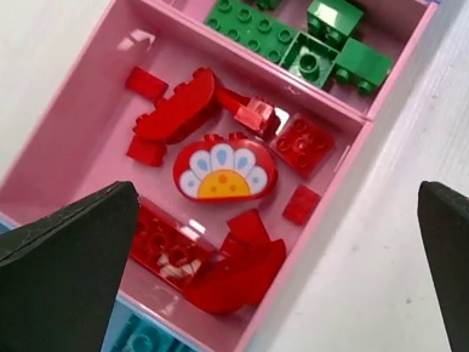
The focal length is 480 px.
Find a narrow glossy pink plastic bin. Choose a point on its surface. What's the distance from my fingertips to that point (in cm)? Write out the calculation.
Where the fingertips would meet: at (273, 192), depth ≈ 14.9 cm
Narrow glossy pink plastic bin: at (74, 157), depth ≈ 31.4 cm
Forward = object depth − fingertip depth = 31.4 − 14.9 = 16.5 cm
Right of the fingertips ≈ -13.9 cm
Down from the fingertips ≈ -0.5 cm
Straight-line distance = √(forward² + right² + down²) = √(16.5² + (-13.9)² + (-0.5)²) = 21.6 cm
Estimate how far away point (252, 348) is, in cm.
31.4
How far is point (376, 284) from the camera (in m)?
0.31
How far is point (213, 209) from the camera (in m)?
0.32
